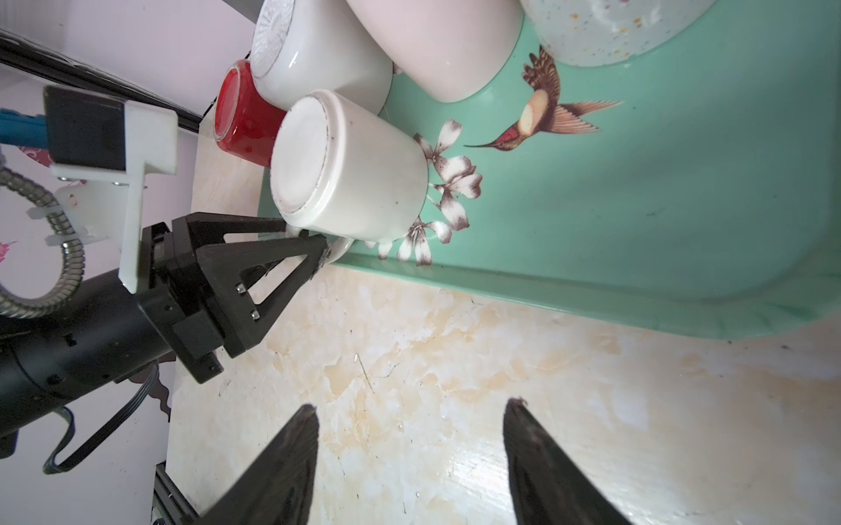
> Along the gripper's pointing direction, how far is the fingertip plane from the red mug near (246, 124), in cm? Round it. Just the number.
23
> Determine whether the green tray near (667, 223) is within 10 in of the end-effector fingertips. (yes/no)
yes
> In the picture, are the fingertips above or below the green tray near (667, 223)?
below
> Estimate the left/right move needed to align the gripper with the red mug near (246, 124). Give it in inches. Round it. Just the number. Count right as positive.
-6
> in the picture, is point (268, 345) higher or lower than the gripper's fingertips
higher
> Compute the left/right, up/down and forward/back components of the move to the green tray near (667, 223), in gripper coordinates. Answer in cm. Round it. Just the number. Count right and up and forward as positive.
[11, 4, 6]
